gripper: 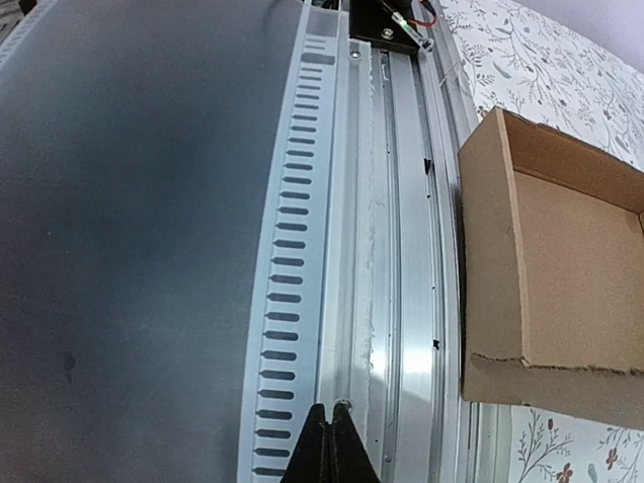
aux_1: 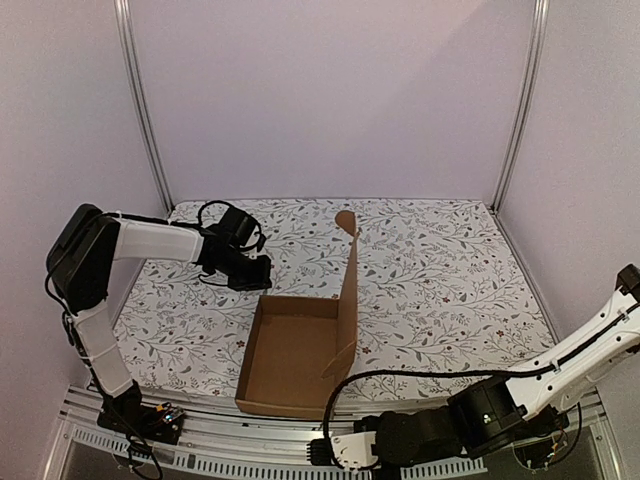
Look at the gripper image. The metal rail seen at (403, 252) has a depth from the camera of 8.5 inches.
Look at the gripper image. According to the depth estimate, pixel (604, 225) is 10.0 inches from the camera.
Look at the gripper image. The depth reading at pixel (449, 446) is 6.8 inches.
